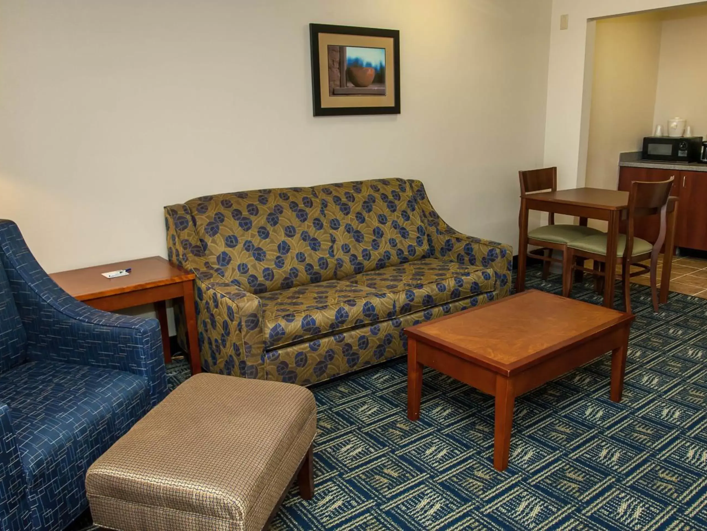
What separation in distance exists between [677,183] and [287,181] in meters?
3.56

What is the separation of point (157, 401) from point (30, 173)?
1.39m

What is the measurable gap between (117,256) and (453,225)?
2454 mm

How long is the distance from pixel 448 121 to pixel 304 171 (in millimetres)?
1289

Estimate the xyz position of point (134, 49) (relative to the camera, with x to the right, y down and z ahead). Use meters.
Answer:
(-1.11, -1.09, 2.88)

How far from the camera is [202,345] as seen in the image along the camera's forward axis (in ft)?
9.48

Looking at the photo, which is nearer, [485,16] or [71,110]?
[71,110]

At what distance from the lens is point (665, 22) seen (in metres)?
5.35

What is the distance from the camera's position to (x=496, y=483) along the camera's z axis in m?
2.07

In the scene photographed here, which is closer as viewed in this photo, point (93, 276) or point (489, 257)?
point (93, 276)

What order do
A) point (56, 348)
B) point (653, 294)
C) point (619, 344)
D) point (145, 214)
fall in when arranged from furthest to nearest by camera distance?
point (653, 294) → point (145, 214) → point (619, 344) → point (56, 348)

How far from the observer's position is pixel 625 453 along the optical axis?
2.23m

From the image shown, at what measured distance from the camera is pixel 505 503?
1.96 metres

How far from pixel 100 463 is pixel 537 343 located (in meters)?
1.62

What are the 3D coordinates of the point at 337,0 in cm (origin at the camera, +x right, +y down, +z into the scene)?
(-10, -162, 347)

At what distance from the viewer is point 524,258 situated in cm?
409

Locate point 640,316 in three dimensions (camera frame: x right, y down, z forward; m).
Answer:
(1.90, 0.33, 3.71)

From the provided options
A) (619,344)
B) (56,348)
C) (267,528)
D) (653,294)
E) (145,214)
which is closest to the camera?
(267,528)

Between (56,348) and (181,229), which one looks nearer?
(56,348)

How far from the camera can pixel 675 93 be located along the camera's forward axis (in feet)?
17.6

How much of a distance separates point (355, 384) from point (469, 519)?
3.55ft

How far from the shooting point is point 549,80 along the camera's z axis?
15.4ft

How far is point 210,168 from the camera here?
3209 millimetres
